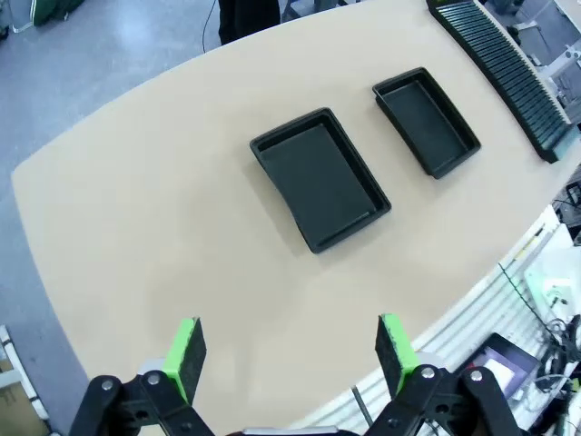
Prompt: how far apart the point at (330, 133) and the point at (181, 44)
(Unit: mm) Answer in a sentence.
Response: The direct distance between the point at (330, 133) and the point at (181, 44) works out to 1422 mm.

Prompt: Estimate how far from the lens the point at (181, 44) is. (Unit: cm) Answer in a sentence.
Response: From the lens, the point at (181, 44) is about 148.4 cm away.

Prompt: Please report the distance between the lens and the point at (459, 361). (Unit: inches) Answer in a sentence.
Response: The estimated depth of the point at (459, 361) from the camera is 23.9 in.

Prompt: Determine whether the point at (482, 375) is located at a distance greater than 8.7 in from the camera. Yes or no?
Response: no

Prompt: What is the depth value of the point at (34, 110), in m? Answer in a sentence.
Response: The distance between the lens and the point at (34, 110) is 1.300 m.

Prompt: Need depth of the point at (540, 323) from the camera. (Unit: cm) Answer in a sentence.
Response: The distance from the camera to the point at (540, 323) is 63.8 cm.

